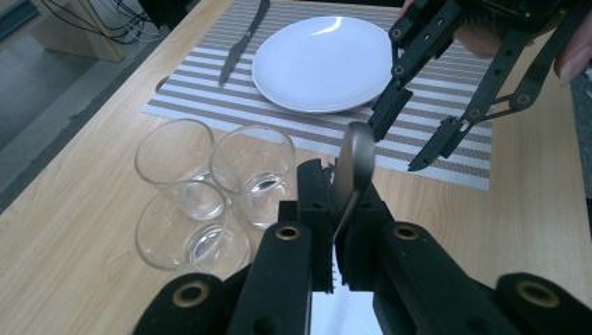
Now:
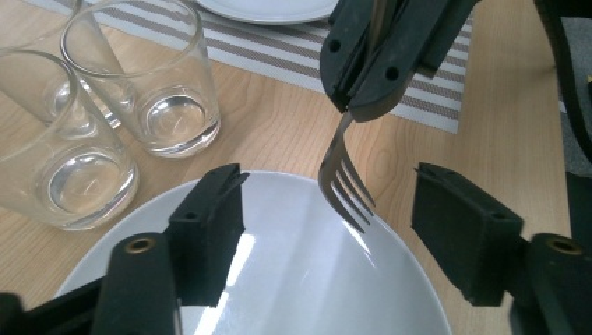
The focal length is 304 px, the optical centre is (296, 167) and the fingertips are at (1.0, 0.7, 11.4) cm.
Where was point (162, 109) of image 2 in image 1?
[256, 191]
